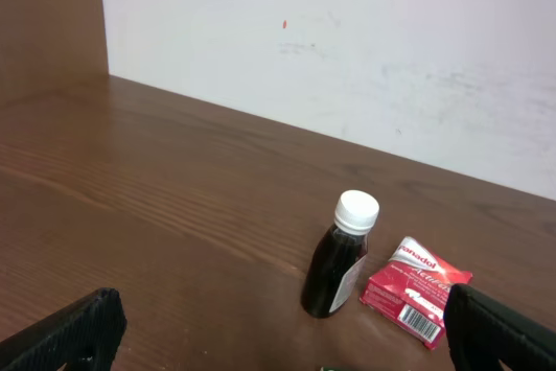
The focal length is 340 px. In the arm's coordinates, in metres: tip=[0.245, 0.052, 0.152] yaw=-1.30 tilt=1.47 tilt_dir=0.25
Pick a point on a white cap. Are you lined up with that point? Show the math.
White cap: at (357, 211)
Going straight down, the gripper lands: below the picture
Gap right in the picture ≈ 0.069 m
Gap up in the picture ≈ 0.130 m
Picture right, in the arm's axes = (cos(yaw), sin(yaw)) = (cos(-1.30), sin(-1.30)) = (0.267, -0.964)
Picture up, in the arm's axes = (-sin(yaw), cos(yaw)) = (0.964, 0.267)
Move = gap right × picture right + gap up × picture up = 0.069 × (0.267, -0.964) + 0.130 × (0.964, 0.267) = (0.144, -0.032) m
New position = tip + move = (0.245, 0.052) + (0.144, -0.032) = (0.389, 0.020) m
Distance to move = √(0.144² + (-0.032)²) = 0.148 m
Lined up (within 0.02 m)? 0.148 ≥ 0.02, so no
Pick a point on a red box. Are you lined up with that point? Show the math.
Red box: at (415, 291)
Going straight down, the gripper lands: below the picture
Gap right in the picture ≈ 0.146 m
Gap up in the picture ≈ 0.132 m
Picture right, in the arm's axes = (cos(yaw), sin(yaw)) = (cos(-1.30), sin(-1.30)) = (0.267, -0.964)
Picture up, in the arm's axes = (-sin(yaw), cos(yaw)) = (0.964, 0.267)
Move = gap right × picture right + gap up × picture up = 0.146 × (0.267, -0.964) + 0.132 × (0.964, 0.267) = (0.166, -0.105) m
New position = tip + move = (0.245, 0.052) + (0.166, -0.105) = (0.411, -0.053) m
Distance to move = √(0.166² + (-0.105)²) = 0.196 m
Lined up (within 0.02 m)? 0.196 ≥ 0.02, so no
